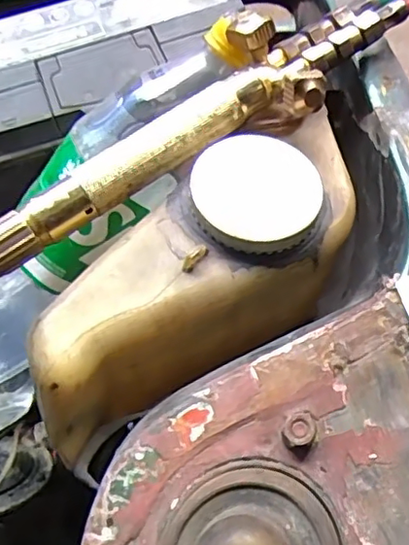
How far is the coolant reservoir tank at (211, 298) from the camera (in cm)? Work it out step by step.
Edge pixels: (37, 403), (347, 167)
Physical span ≈ 22.5 cm
Apparent span = √((347 - 37)² + (403 - 167)²) = 390 px
Focal length ≈ 590 px
Depth = focal length × physical span / apparent span = 590 × 22.5 / 390 = 34.0 cm
